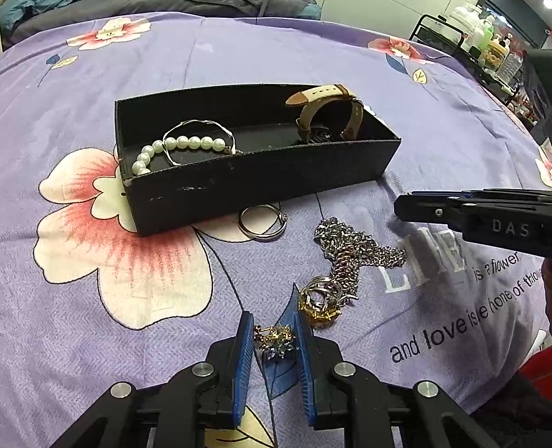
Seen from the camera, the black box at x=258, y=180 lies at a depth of 0.157 m.
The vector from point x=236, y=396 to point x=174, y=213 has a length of 0.103 m.
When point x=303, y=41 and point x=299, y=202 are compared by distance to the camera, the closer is point x=299, y=202.
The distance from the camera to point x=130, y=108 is 0.163 m.
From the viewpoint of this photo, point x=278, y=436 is 0.097 m away.
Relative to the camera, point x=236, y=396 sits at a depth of 0.065 m.
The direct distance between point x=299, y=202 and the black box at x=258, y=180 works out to 0.042 m.
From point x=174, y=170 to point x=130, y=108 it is 0.092 m.
